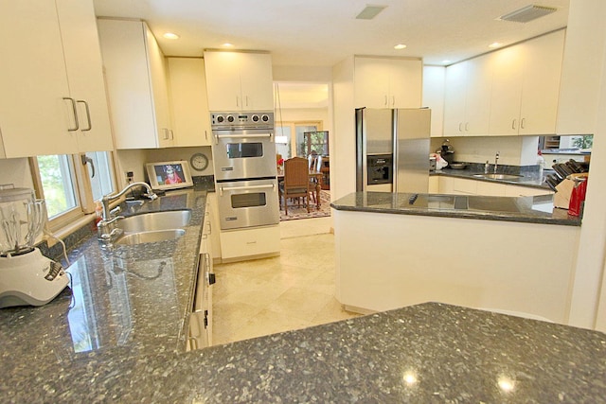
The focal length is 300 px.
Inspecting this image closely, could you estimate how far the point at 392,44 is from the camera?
322 centimetres

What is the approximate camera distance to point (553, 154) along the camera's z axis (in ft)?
19.7

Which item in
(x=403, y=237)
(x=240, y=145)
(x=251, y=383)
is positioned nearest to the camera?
(x=251, y=383)

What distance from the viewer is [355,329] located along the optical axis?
700 mm

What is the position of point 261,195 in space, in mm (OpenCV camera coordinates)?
(-473, -76, 3461)

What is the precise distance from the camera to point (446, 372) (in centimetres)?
56

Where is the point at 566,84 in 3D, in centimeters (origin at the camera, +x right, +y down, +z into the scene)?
(135, -60, 154)

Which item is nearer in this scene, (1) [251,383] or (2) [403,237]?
(1) [251,383]

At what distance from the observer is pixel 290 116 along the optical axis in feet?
28.1

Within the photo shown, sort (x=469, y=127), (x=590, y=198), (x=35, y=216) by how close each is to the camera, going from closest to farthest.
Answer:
(x=35, y=216), (x=590, y=198), (x=469, y=127)

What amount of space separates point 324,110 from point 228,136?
5974 mm

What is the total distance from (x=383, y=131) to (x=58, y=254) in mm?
3235

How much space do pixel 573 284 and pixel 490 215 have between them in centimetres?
52

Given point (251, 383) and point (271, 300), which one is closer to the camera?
point (251, 383)

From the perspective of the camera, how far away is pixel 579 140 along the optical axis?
637cm

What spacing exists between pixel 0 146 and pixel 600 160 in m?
2.23

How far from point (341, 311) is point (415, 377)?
1964 mm

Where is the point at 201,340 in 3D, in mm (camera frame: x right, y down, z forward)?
(-402, 546, 1189)

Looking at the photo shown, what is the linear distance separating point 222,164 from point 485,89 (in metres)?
3.27

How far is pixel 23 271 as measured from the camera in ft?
3.10

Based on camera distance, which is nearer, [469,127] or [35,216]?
[35,216]

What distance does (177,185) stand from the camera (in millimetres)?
3338

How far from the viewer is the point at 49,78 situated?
0.92m
